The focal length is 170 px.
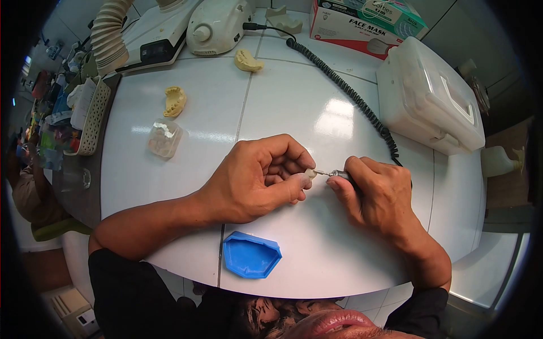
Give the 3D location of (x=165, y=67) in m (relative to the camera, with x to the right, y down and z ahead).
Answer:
(-0.216, -0.193, 0.257)

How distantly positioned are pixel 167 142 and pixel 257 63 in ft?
0.629

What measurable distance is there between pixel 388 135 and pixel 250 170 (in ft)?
0.790

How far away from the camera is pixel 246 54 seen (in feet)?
0.854

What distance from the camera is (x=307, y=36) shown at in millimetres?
284

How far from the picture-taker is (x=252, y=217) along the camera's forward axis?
6.91 inches

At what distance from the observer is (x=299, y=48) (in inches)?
10.53

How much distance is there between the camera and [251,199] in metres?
0.169

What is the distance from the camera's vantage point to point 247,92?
262mm

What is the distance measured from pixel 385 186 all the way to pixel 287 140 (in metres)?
0.125

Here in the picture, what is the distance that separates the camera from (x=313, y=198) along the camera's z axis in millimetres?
236

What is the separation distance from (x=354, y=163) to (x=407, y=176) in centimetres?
8.1

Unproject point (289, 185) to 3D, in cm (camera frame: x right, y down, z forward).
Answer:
(1.7, 2.2, 18.2)

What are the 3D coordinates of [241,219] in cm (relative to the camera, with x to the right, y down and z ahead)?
(-3.3, 5.7, 17.4)

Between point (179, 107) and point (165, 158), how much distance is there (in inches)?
3.27

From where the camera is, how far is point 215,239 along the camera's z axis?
23.0 centimetres

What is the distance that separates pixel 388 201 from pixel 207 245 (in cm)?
25.5

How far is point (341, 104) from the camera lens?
0.263 meters
